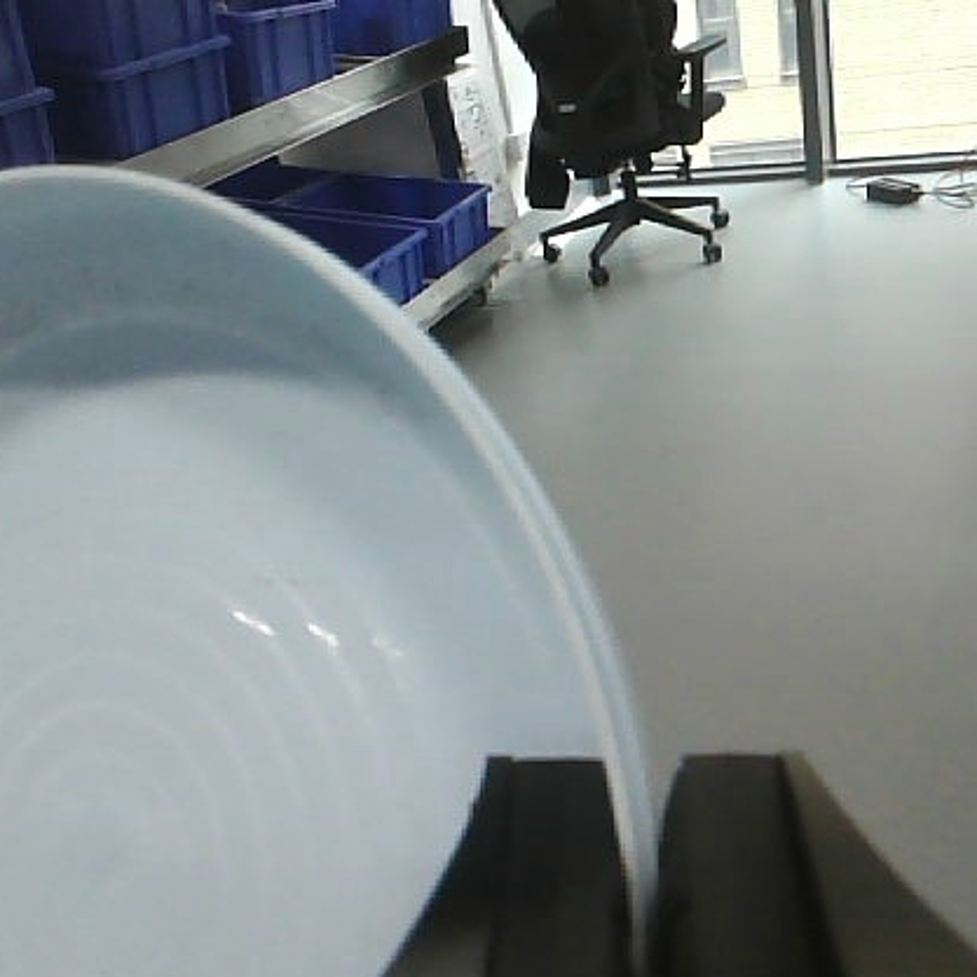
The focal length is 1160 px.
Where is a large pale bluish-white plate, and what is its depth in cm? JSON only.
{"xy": [235, 584], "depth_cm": 15.7}
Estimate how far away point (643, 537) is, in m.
2.12
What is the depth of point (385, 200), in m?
3.28
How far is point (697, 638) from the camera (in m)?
1.82
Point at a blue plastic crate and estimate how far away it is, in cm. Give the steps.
Position in the image: (120, 111)
Edge pixels: (134, 62), (154, 146)
Apparent size = √((154 - 134)² + (146 - 62)²) = 86 px
Physical size ≈ 14.7 cm
Depth = focal length × physical size / apparent size = 1160 × 14.7 / 86 = 198.3 cm
